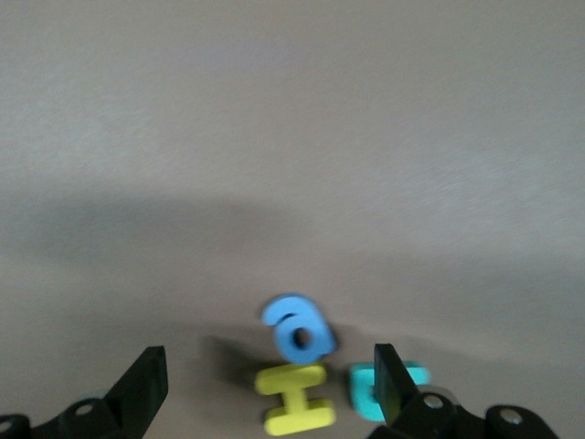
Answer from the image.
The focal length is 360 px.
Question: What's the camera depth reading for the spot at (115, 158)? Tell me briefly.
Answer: 17.5 cm from the camera.

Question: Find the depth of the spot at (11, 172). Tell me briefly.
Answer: Around 17.7 cm.

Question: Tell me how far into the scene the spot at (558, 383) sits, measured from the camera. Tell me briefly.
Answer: It's roughly 17.4 cm from the lens.

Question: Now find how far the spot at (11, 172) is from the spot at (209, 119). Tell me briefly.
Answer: About 10.4 cm apart.

